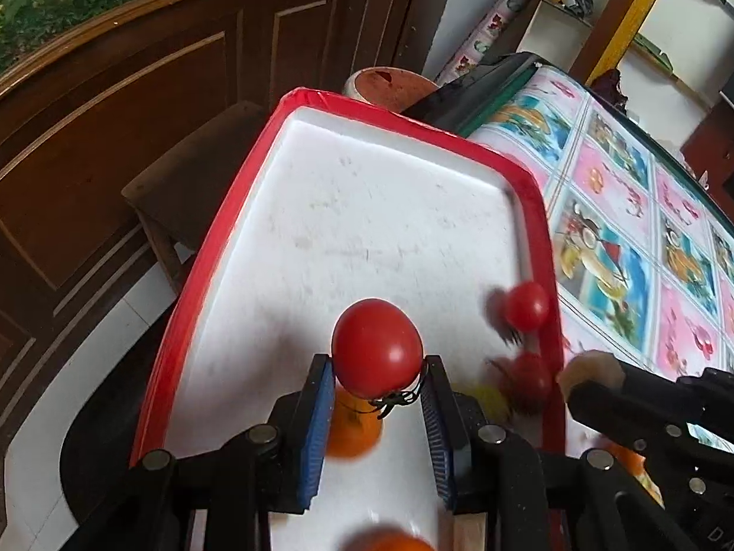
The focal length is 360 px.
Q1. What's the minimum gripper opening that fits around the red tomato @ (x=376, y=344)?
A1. 2.8 cm.

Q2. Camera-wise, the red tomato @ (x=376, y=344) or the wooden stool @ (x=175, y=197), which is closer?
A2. The red tomato.

